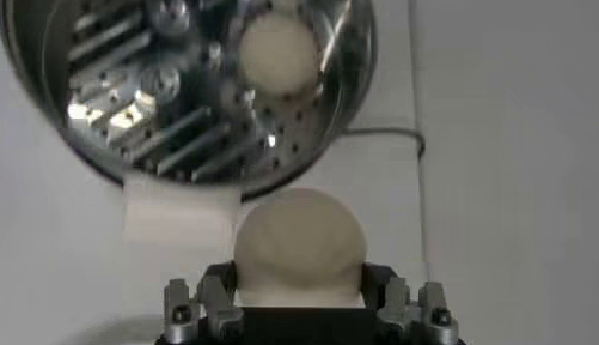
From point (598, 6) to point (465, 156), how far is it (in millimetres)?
479

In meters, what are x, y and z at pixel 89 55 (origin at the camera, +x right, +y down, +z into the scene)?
(-0.202, -0.112, 0.364)

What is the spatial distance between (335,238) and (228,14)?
0.28 meters

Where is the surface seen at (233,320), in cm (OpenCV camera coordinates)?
(-2.5, 5.6, 14.6)

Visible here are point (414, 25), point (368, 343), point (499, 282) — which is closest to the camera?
point (368, 343)

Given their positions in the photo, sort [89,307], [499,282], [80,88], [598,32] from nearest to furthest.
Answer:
[80,88], [89,307], [499,282], [598,32]

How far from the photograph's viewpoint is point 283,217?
227 mm

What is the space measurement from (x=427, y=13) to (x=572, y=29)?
31.0cm

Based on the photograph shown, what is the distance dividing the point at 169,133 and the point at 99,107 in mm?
68

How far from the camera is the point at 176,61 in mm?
389

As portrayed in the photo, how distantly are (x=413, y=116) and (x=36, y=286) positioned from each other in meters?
0.55

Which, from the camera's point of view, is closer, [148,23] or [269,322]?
[269,322]

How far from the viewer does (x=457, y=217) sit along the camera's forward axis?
582mm

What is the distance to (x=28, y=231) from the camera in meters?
0.43

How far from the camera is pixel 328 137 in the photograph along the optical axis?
0.33 meters

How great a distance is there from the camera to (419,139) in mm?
603

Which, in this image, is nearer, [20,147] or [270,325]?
[270,325]

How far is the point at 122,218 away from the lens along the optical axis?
1.519 feet

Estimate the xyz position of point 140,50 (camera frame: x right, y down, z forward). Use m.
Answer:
(-0.158, -0.120, 0.381)

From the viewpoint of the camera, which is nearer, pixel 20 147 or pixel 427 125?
pixel 20 147

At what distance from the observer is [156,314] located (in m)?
0.44

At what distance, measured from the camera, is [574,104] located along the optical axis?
0.71 meters

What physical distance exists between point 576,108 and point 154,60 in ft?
2.32
